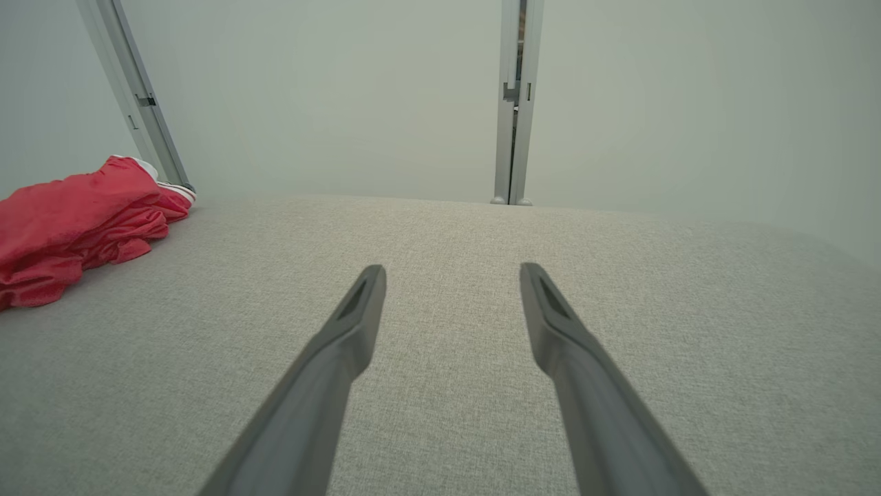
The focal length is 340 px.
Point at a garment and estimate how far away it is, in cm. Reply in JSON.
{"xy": [80, 222], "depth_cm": 33.4}
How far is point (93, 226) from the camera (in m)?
0.34
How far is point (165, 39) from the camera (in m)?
0.84
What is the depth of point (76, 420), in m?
0.23
